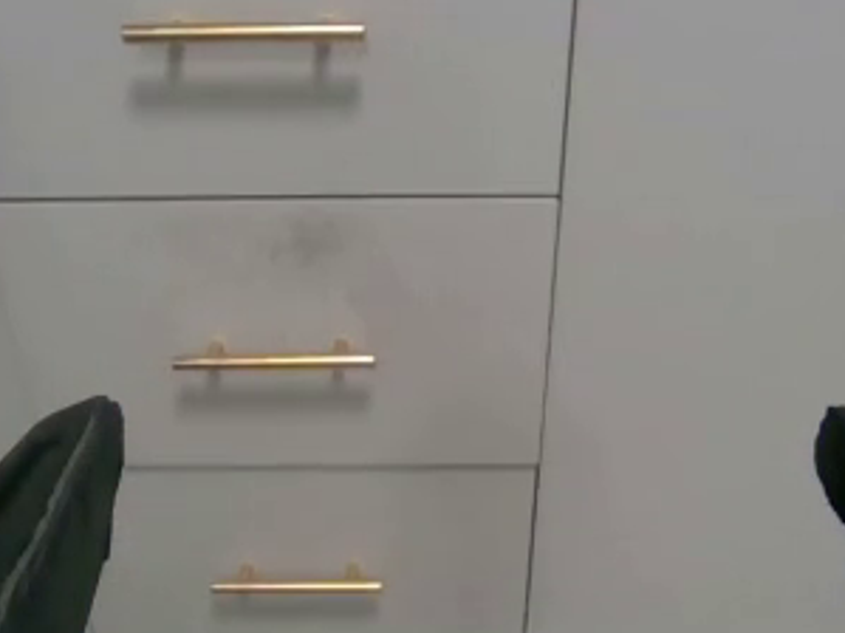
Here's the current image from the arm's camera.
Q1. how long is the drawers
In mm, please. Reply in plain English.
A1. The true length of the drawers, not its pixel size, is 396 mm.

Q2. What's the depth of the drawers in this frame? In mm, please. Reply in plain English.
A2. In this image, the depth of the drawers is roughly 670 mm.

